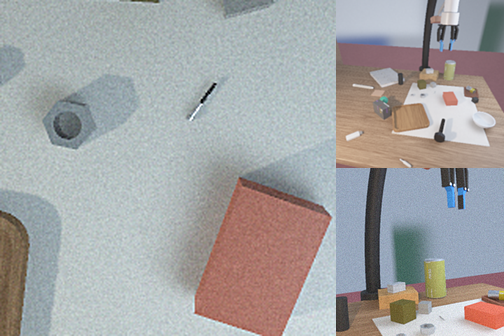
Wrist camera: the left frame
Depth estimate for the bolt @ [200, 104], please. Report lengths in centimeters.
34.5

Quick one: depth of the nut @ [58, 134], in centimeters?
34.6

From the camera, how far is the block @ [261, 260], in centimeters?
33.2

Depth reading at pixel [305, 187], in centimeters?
35.2

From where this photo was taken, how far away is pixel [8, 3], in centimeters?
34.6

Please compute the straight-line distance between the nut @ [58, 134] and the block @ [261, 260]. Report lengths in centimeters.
14.0

